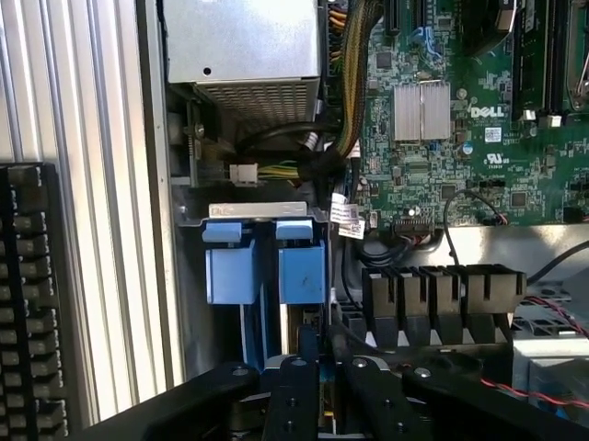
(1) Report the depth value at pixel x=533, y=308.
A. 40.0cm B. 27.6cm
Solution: B
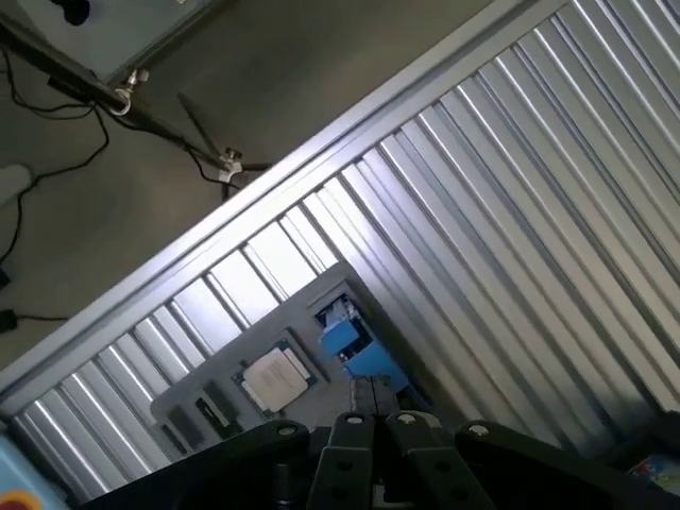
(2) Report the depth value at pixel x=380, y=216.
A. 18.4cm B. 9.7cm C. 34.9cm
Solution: C
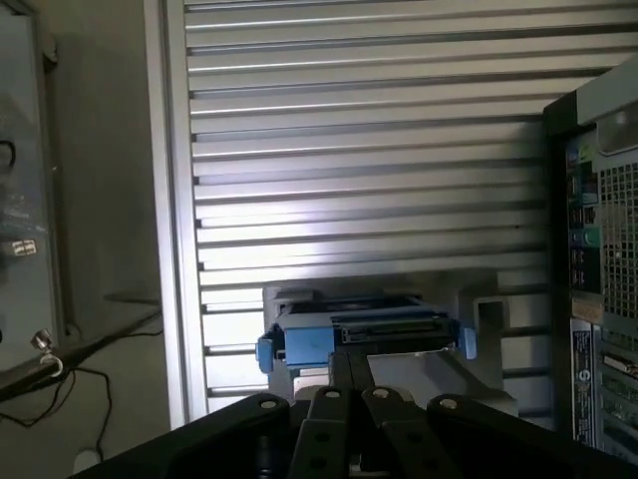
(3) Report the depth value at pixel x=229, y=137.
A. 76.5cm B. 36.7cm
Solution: B
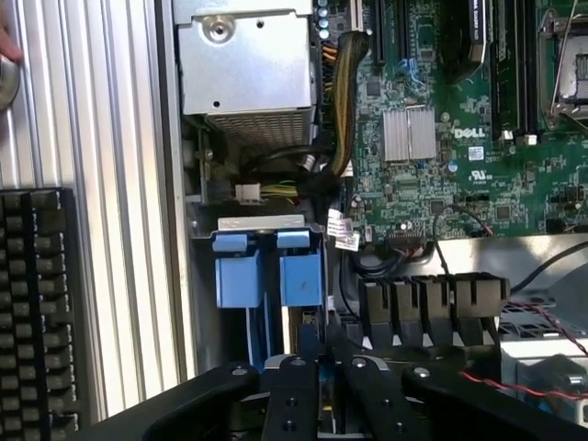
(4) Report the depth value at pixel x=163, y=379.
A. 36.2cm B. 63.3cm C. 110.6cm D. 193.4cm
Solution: A
